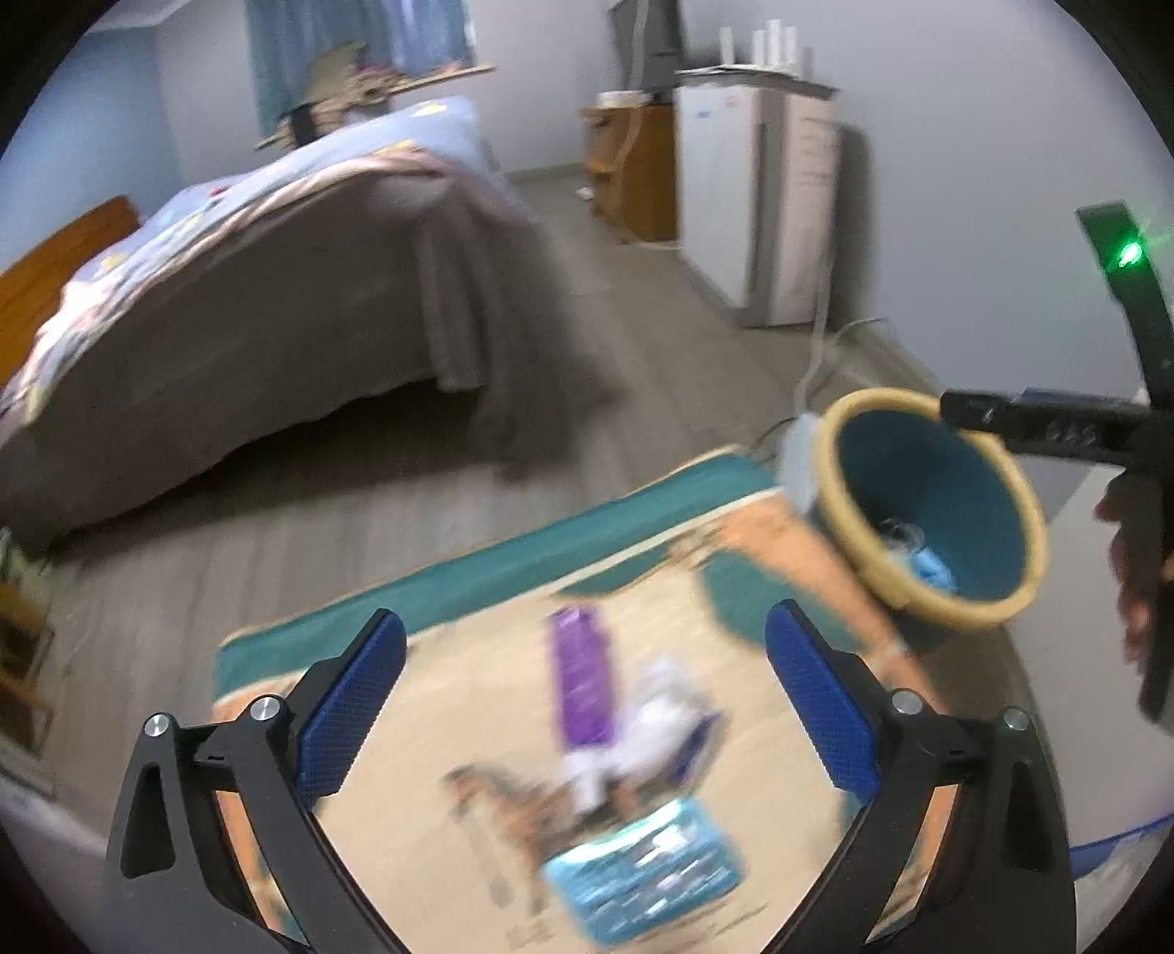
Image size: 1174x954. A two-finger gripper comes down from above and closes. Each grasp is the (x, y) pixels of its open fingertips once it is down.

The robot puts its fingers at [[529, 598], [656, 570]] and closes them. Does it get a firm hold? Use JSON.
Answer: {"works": false, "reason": "misses"}

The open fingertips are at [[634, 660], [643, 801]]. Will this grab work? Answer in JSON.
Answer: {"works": true}

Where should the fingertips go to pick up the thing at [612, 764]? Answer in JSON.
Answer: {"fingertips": [[550, 713], [697, 682]]}

